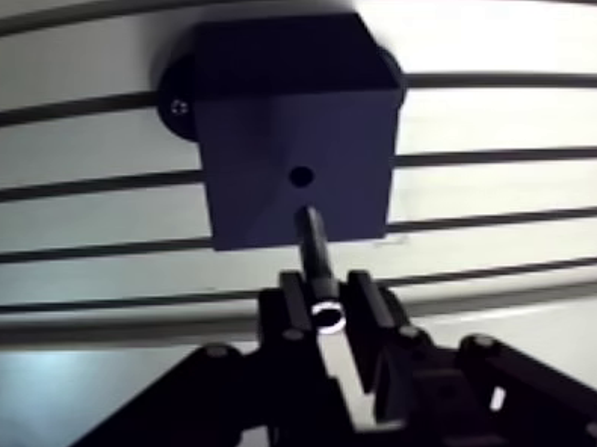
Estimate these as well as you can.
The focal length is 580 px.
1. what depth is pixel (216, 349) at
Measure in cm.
12.9cm.
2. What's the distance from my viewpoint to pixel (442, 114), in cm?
29.5cm.
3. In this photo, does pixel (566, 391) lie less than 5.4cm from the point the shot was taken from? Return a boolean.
False
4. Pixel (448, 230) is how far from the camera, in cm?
35.5cm.
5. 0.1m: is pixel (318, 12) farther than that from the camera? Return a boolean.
True
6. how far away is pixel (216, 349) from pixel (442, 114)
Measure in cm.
21.0cm.
